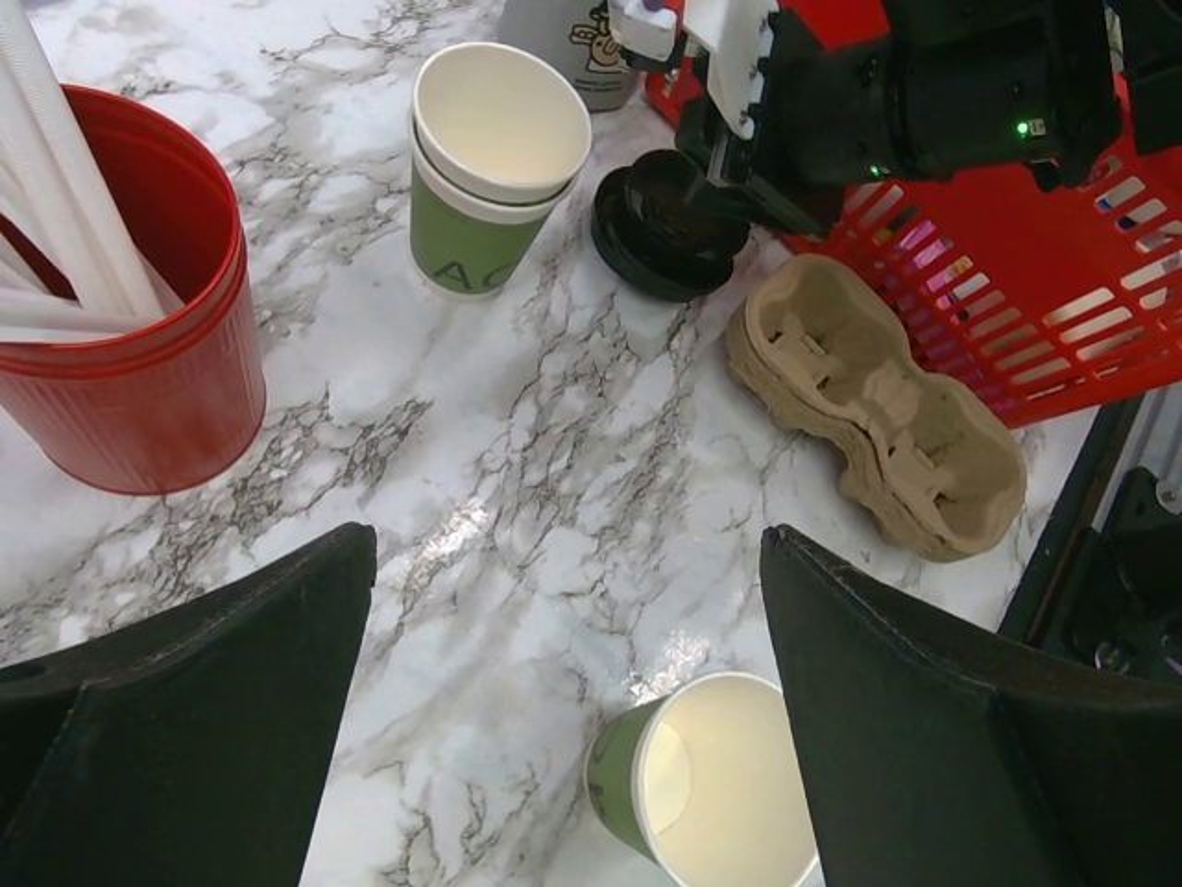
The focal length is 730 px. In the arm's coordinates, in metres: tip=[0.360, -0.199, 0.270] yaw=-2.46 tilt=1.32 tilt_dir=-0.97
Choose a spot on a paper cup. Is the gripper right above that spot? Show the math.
Paper cup: pixel (503, 121)
Where the gripper would land: (427, 687)
Offset right in the picture ≈ -0.003 m
Offset up in the picture ≈ 0.252 m
Picture right, in the arm's axes = (cos(yaw), sin(yaw)) = (cos(-2.46), sin(-2.46)) = (-0.777, -0.630)
Picture up, in the arm's axes = (-sin(yaw), cos(yaw)) = (0.630, -0.777)
Move = offset right × picture right + offset up × picture up = -0.003 × (-0.777, -0.630) + 0.252 × (0.630, -0.777) = (0.161, -0.194) m
New position = tip + move = (0.360, -0.199) + (0.161, -0.194) = (0.521, -0.393) m
Length of the move = √(0.161² + (-0.194)²) = 0.252 m
Lined up (within 0.02 m)? 0.252 ≥ 0.02, so no
